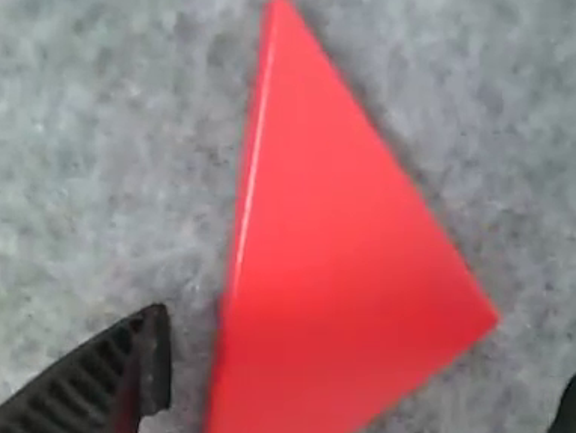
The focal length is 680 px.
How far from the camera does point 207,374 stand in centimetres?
12.5

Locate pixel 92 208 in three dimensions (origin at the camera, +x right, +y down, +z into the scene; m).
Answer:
(-0.033, -0.001, 0.114)

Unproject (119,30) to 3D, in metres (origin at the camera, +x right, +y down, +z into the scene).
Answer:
(-0.027, -0.030, 0.109)

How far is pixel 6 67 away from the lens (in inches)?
4.20

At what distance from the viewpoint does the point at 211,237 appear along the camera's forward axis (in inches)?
4.72

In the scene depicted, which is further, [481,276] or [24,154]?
[481,276]

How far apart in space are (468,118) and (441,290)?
31 mm

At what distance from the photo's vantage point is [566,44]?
12.6 centimetres

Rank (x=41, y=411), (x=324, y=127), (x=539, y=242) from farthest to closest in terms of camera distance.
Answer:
(x=539, y=242) > (x=324, y=127) > (x=41, y=411)

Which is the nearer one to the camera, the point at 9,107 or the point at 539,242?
the point at 9,107

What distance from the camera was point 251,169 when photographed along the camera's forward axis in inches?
4.43

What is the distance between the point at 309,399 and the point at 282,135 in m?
0.05

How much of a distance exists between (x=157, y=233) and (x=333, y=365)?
3.9cm

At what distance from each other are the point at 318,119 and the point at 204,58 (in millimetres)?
22

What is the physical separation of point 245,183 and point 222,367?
0.03 m

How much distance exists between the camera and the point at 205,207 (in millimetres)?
118

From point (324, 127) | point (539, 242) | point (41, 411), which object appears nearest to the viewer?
point (41, 411)

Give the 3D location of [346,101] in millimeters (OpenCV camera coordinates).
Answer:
(9, -19, 113)

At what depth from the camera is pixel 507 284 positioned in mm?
134

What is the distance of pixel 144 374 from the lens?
10.7cm

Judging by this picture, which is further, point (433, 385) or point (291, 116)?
point (433, 385)

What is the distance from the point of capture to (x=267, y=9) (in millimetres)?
111

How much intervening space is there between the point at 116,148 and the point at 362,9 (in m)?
0.05
